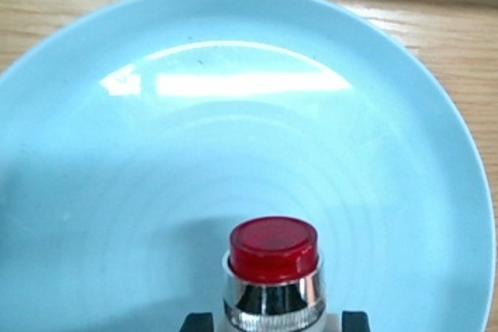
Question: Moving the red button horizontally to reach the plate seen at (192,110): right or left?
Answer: Left

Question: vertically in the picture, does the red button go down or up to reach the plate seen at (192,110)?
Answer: Up

